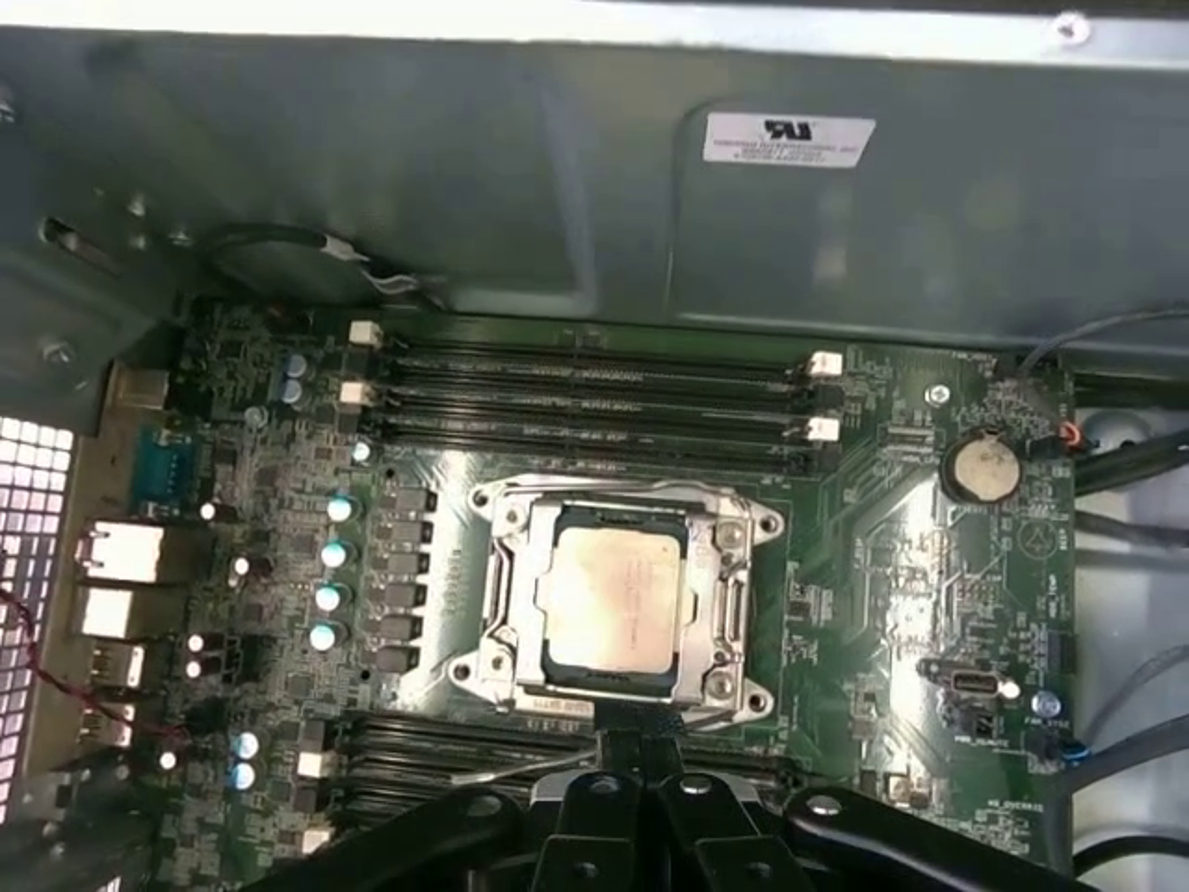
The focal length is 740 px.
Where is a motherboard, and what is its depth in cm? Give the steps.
Pixel: (489, 528)
Edges: (187, 596), (1073, 586)
Size in pixels = sqrt((1073 - 187)^2 + (596 - 586)^2) = 886 px
Actual size ≈ 29.2 cm
Distance = focal length * actual size / size in pixels = 740 * 29.2 / 886 = 24.4 cm
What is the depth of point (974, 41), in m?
0.10
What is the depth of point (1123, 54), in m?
0.10
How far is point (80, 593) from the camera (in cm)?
22.2
